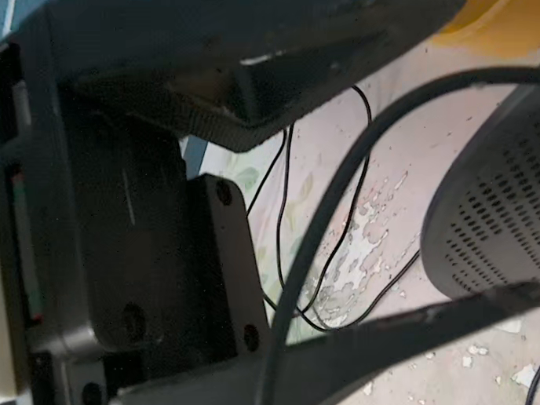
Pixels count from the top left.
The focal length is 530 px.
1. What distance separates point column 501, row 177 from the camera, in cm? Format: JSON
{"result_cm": 14.9}
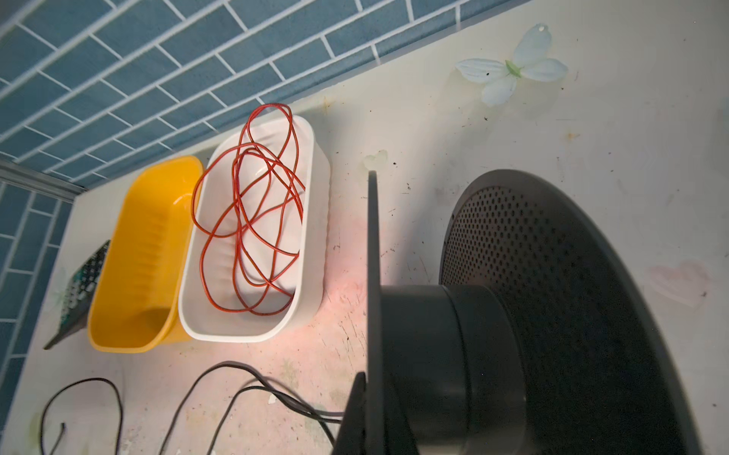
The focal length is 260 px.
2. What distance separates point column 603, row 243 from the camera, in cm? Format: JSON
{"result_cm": 6.9}
